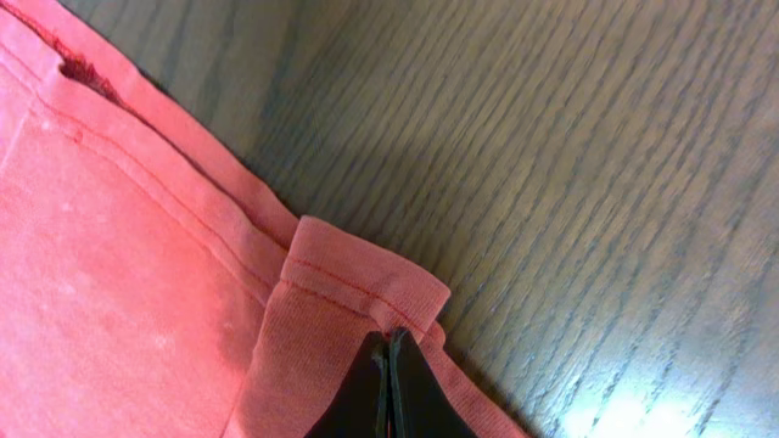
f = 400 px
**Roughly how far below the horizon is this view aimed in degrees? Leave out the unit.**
79

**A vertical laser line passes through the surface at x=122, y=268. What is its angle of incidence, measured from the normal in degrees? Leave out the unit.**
1

